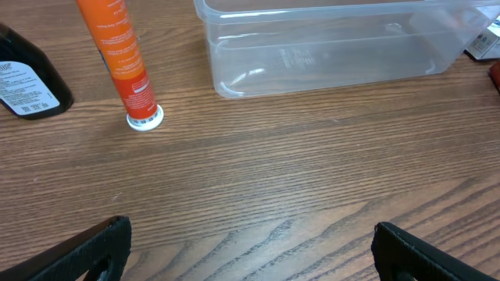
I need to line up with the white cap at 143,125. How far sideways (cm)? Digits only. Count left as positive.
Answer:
10.0
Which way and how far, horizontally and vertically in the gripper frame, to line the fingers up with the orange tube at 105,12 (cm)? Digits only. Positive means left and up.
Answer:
(8.9, 7.5)
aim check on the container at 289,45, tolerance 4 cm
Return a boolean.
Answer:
false
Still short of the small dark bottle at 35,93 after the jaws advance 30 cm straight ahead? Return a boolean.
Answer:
false
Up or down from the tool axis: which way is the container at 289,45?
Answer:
up
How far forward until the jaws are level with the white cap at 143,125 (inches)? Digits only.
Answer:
5.9
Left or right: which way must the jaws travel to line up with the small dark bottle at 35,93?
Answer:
left
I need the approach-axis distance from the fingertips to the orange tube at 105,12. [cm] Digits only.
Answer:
10.3
